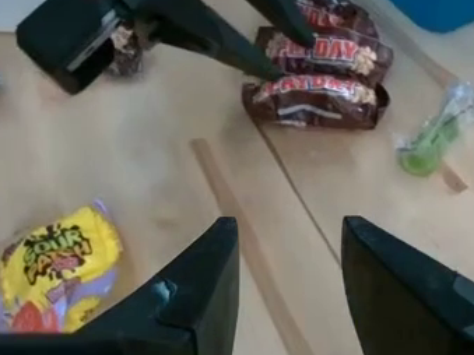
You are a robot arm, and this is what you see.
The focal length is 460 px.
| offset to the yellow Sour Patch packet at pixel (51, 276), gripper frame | left 11.8 centimeters / down 8.1 centimeters / forward 10.3 centimeters |
